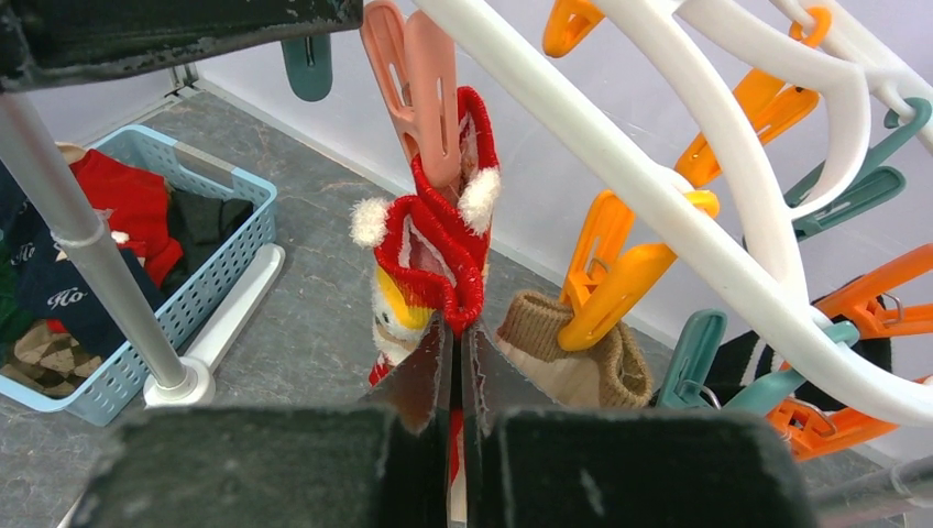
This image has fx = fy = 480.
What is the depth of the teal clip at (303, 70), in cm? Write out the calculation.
Real span: about 1.5 cm
Opposite edges: (286, 73), (331, 66)
Span in pixels = sqrt((331 - 286)^2 + (73 - 66)^2) = 46 px
Depth = focal length * real span / span in pixels = 480 * 1.5 / 46 = 15.7 cm
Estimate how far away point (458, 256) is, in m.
0.145
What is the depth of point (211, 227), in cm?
53.1
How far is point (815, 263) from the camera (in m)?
0.487
